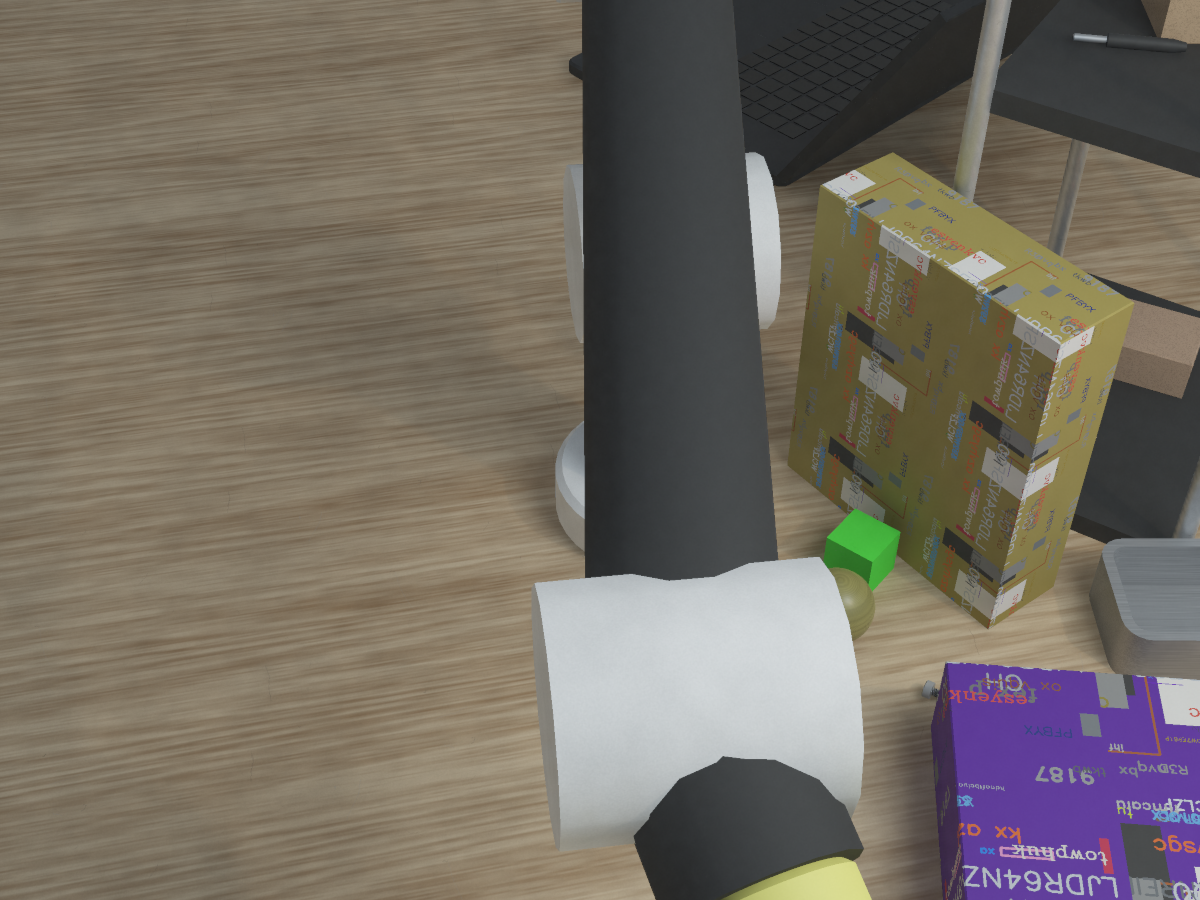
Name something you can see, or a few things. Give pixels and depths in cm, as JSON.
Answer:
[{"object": "plug", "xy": [1135, 42], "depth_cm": 88.5}]

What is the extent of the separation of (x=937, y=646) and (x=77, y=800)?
470 mm

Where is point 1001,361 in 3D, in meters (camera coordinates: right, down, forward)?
(0.203, -0.045, 0.842)

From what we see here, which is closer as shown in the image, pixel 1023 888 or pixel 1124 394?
pixel 1023 888

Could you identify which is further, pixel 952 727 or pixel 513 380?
pixel 513 380

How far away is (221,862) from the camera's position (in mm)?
829

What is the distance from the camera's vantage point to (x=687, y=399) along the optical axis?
61.9 centimetres

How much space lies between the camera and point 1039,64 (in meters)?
0.879

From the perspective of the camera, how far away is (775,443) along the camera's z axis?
41.67 inches

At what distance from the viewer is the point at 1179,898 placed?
75.5cm

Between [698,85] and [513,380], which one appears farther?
[513,380]

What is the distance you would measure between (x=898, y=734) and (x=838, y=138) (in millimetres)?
512

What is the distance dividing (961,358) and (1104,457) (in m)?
0.214

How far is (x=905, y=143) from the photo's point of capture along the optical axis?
1.316 m

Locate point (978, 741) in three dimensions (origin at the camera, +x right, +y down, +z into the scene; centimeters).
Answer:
(18.6, 14.3, 81.9)

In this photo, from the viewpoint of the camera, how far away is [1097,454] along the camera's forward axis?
103.4 cm

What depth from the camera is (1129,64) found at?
0.879 meters

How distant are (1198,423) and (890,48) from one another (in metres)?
0.490
